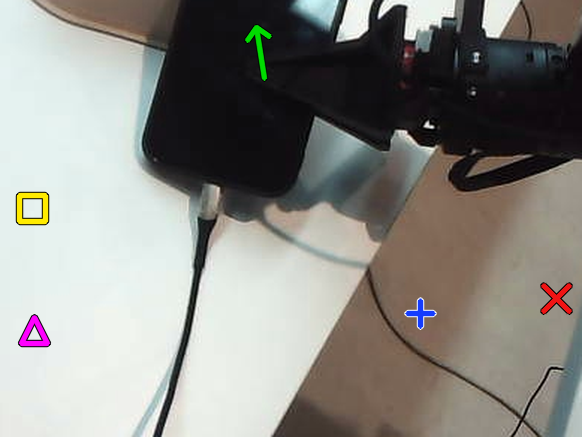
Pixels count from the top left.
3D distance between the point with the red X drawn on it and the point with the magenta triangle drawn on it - 1439 mm.
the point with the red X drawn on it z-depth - 1543 mm.
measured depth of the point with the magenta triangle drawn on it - 317 mm.
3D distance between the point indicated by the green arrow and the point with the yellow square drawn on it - 145 mm.
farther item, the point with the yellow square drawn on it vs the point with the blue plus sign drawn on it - The point with the blue plus sign drawn on it.
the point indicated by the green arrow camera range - 370 mm.
